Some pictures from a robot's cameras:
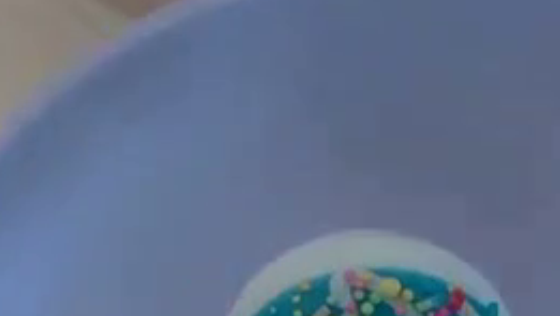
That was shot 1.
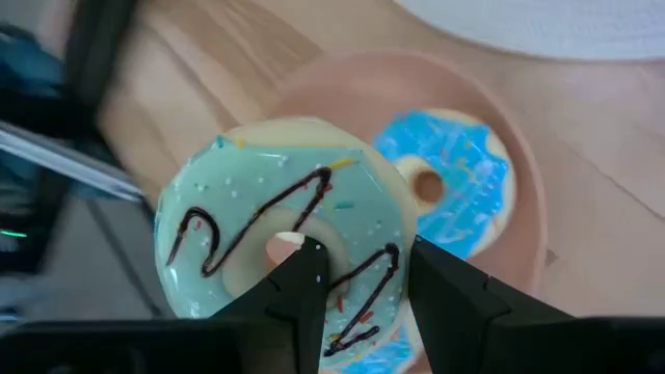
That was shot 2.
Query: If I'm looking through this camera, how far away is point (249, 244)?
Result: About 99 mm
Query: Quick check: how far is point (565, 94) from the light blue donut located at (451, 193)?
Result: About 76 mm
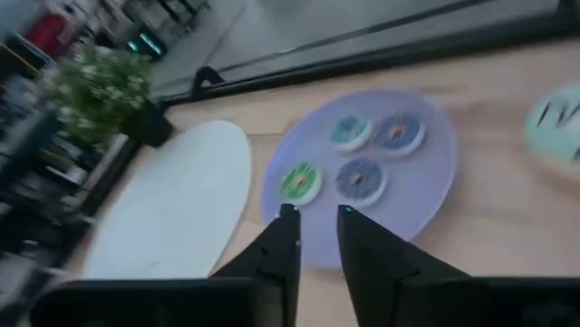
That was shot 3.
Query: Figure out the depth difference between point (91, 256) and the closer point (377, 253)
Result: About 463 mm
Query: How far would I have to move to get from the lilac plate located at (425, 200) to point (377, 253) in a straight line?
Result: About 186 mm
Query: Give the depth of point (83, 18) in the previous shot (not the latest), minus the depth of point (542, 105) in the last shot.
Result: 124 mm
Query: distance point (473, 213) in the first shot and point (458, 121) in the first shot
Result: About 16 mm
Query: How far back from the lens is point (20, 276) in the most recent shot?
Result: About 557 mm
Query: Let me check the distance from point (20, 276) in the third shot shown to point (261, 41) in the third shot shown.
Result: About 2443 mm
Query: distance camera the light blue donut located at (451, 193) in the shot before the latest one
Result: About 166 mm
